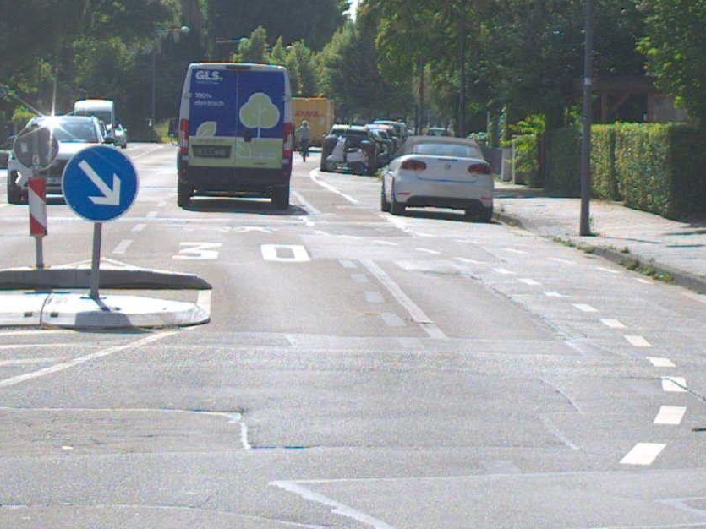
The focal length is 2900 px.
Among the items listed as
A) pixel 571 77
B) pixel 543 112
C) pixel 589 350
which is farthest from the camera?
pixel 543 112

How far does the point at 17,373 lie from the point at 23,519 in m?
6.01

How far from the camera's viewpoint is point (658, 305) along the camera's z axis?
25.0m

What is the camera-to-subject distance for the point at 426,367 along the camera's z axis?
59.1 ft

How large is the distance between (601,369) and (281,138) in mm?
32778

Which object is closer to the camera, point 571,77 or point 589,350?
point 589,350

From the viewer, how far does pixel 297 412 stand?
15294 millimetres

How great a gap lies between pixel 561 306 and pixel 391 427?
999 centimetres

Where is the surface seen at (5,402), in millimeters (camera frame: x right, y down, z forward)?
(-1876, 739, 15633)

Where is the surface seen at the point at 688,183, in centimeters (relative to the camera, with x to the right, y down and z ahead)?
(553, -132, 4784)

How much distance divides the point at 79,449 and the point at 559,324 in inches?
379

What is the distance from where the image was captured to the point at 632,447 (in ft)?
45.9

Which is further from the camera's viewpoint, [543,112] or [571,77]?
[543,112]

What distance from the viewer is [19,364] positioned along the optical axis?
58.4 feet

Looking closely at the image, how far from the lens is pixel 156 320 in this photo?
2169 centimetres

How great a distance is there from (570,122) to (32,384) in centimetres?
5524

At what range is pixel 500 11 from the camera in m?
68.6

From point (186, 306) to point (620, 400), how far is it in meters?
6.22

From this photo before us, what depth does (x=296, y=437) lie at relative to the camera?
14.2 metres

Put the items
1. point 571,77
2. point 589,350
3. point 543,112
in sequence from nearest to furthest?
point 589,350 → point 571,77 → point 543,112

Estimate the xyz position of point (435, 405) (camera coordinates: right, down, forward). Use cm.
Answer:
(44, 75, 1564)

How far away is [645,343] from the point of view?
20.7 m
